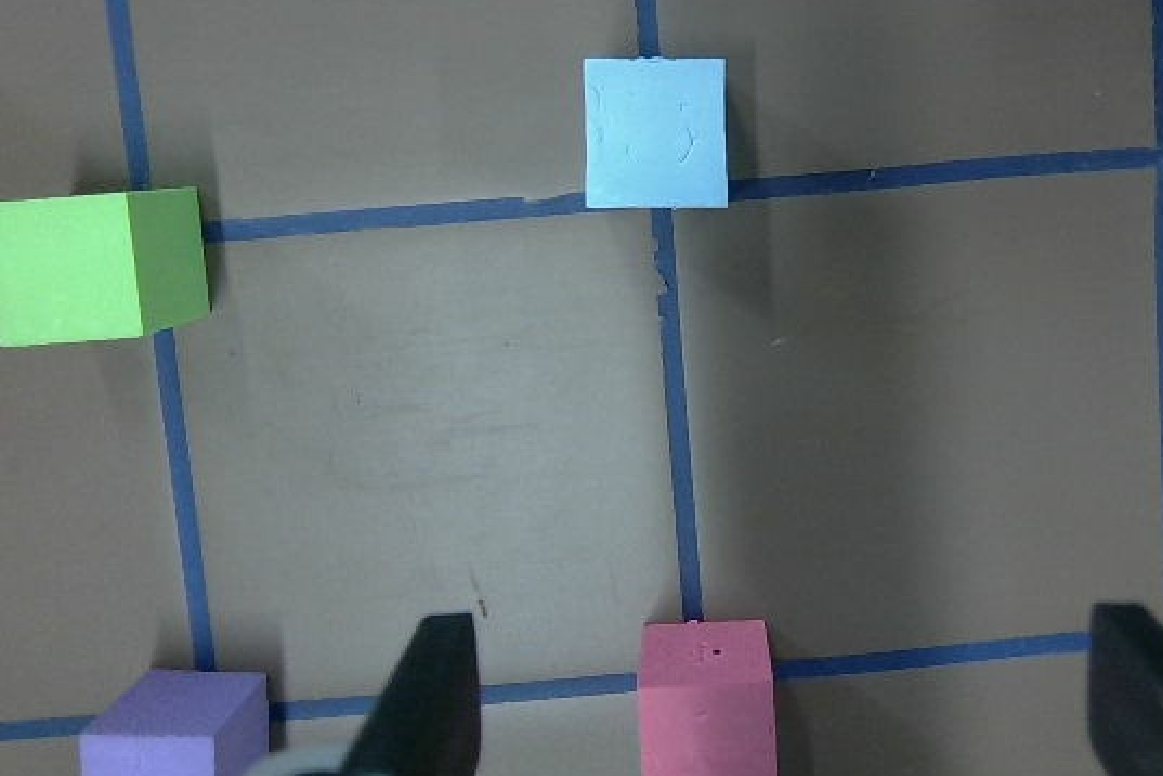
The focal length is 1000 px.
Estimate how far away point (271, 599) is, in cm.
49.1
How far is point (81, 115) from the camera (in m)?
0.465
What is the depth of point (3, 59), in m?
0.462
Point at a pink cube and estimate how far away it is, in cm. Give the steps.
Pixel: (707, 701)
Edge pixels: (637, 703), (774, 703)
Size in the image = 774 - 637 = 137 px
Physical size ~ 6.0 cm
Distance = focal length * physical size / size in the image = 1000 * 6.0 / 137 = 43.8 cm
